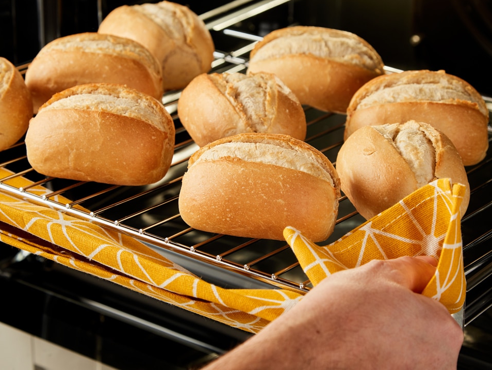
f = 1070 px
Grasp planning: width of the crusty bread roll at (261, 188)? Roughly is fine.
0.07 m.
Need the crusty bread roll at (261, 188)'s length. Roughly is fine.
0.10 m.
